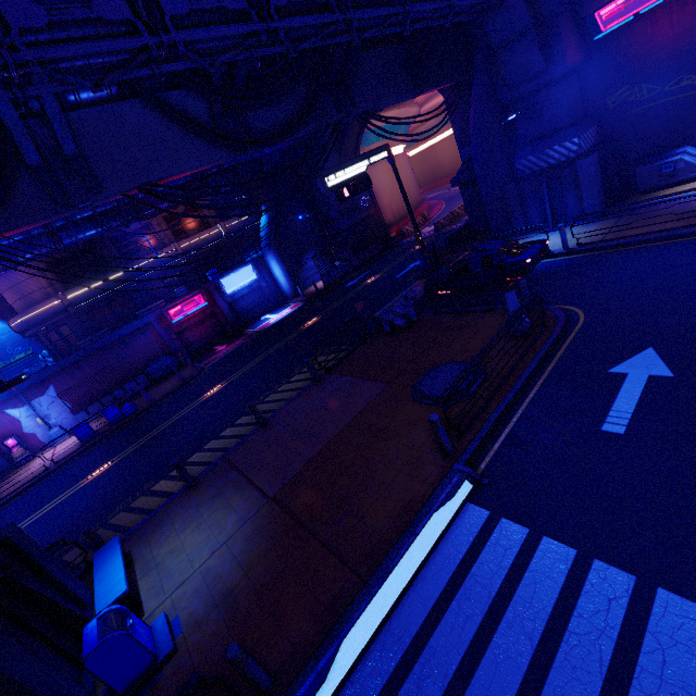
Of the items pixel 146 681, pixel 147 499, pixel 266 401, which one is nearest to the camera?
pixel 146 681

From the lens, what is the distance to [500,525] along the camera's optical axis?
19.7ft

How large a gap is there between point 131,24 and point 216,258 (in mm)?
31711

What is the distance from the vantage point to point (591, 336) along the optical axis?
30.7ft

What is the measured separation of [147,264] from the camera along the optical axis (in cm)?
3156

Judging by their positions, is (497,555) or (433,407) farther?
(433,407)

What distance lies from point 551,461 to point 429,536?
109 inches

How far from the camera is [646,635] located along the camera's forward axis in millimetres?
4141

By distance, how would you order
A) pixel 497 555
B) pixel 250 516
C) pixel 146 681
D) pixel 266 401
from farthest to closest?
pixel 266 401 → pixel 250 516 → pixel 146 681 → pixel 497 555

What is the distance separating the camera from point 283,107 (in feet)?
39.6

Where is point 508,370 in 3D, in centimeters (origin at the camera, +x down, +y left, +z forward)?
(60, -430, 932)

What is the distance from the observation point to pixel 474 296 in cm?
1509

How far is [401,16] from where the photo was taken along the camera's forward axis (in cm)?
1009

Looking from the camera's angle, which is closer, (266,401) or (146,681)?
(146,681)

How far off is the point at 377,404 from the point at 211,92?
33.7 feet

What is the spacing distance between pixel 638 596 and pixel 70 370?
31.0 m

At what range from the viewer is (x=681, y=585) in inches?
173

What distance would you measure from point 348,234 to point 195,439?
77.8 feet

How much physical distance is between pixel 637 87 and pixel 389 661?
22956mm

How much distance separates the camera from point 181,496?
1100 cm

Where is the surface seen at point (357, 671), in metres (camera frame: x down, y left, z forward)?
(4.74, -0.14, 5.09)

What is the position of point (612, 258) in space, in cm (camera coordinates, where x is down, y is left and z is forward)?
(-325, -961, 1262)

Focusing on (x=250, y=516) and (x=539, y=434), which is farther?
(x=250, y=516)
